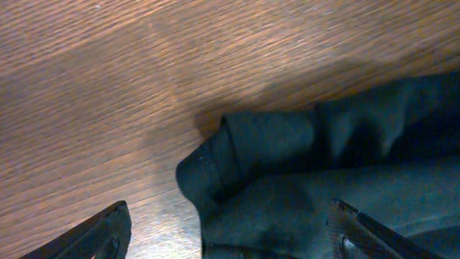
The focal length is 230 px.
Please report the left/right offset of the dark fabric located at column 363, row 150 from the gripper. (in cm) Round it. Write numbers in words.
Right by eight centimetres.

how far ahead along the gripper direction is the dark fabric located at column 363, row 150
(in cm) Round it. Write numbers in words.
Five centimetres.

